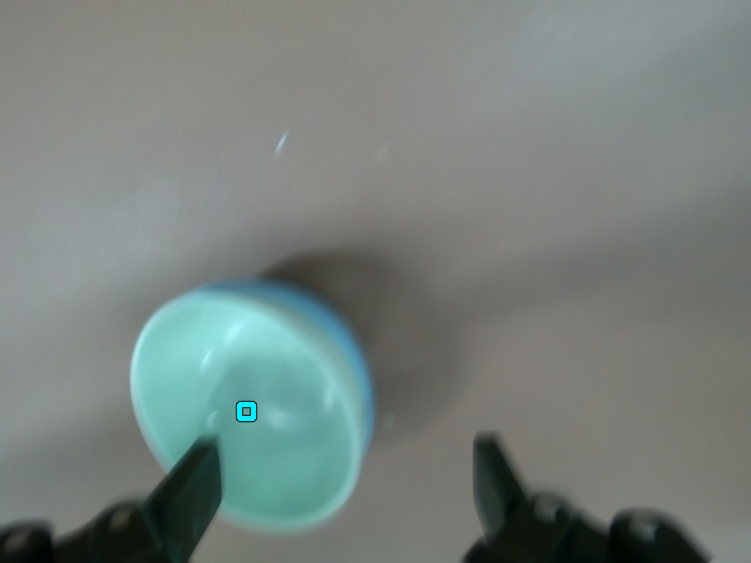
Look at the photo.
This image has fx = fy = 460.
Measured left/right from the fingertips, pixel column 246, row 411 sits 6.7 cm to the left.
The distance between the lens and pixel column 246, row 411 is 27.0 cm.
